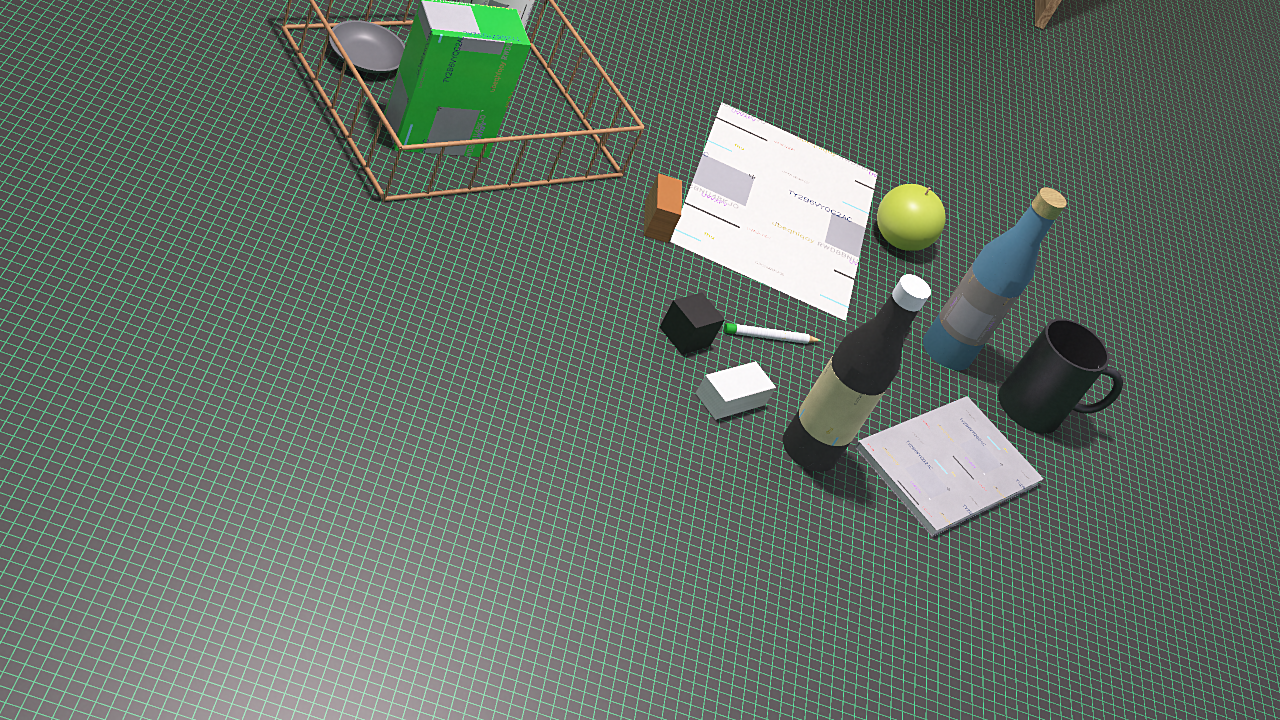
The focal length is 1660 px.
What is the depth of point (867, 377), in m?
1.535
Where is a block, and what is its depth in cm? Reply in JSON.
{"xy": [663, 208], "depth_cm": 175.9}
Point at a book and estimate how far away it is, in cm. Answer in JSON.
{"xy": [948, 465], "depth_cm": 168.7}
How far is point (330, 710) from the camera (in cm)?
125.7
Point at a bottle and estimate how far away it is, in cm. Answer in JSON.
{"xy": [991, 286], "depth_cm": 173.4}
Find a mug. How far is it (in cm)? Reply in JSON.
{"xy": [1057, 377], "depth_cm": 173.8}
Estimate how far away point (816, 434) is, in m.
1.596
